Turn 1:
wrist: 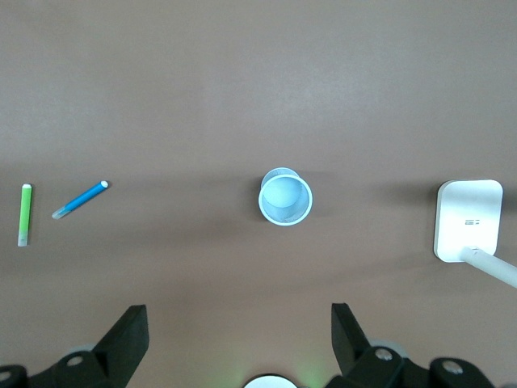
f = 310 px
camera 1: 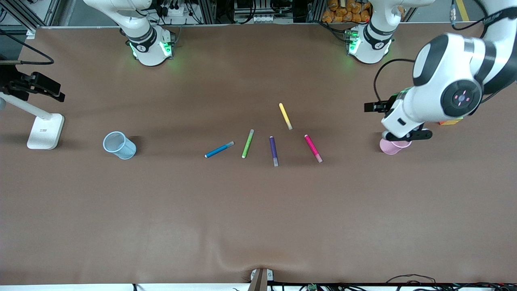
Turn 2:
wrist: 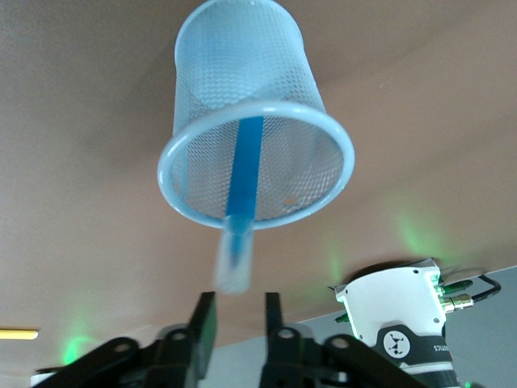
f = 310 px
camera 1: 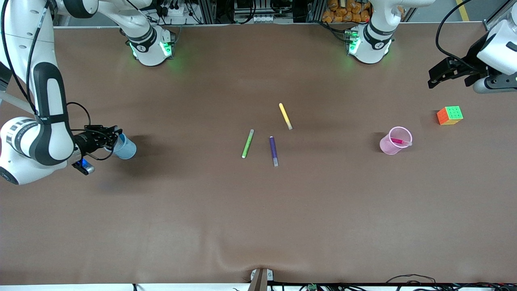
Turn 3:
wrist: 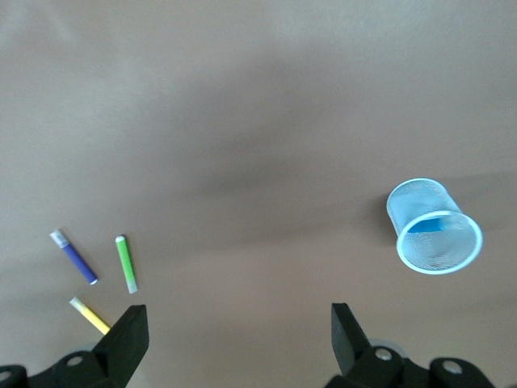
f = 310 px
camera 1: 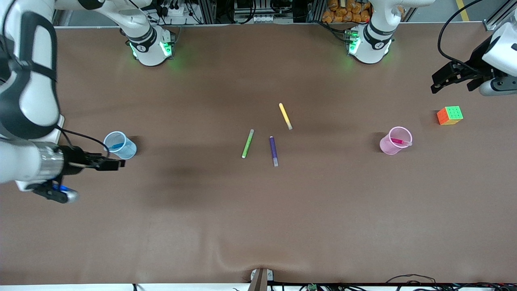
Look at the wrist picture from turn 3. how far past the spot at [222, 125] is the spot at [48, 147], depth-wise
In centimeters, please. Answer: Just about 7.5 cm.
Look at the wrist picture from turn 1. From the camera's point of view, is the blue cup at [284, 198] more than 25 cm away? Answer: yes
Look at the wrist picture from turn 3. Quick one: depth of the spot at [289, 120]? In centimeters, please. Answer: It's roughly 42.9 cm from the lens.
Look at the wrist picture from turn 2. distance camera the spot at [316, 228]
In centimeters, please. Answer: Close to 39.3 cm.
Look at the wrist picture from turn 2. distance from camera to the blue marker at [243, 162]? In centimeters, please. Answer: Around 15.0 cm.
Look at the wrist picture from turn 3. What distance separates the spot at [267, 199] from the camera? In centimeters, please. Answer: That's 49.1 cm.
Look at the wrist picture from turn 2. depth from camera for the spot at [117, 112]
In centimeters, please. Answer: The camera is 22.1 cm from the spot at [117, 112].
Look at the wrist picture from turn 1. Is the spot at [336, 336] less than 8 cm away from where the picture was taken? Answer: no
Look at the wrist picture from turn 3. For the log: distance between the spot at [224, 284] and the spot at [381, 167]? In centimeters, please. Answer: Approximately 35.1 cm.
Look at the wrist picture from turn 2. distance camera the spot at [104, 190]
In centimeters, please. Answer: 28.9 cm.
